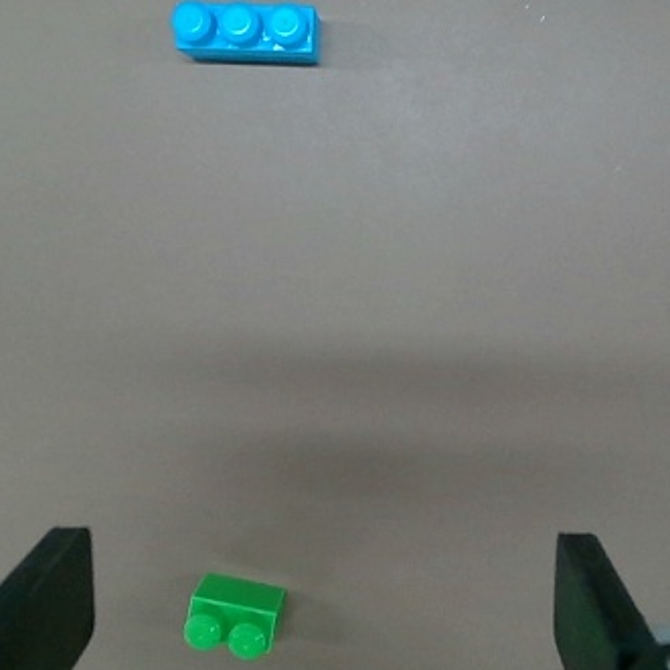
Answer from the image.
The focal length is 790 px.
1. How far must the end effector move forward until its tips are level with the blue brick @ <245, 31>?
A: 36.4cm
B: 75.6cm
A: 36.4cm
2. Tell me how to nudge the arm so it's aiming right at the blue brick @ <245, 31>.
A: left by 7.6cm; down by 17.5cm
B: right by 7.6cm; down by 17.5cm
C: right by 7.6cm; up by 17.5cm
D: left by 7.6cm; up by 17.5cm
D: left by 7.6cm; up by 17.5cm
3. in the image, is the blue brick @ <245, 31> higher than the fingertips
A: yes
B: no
A: yes
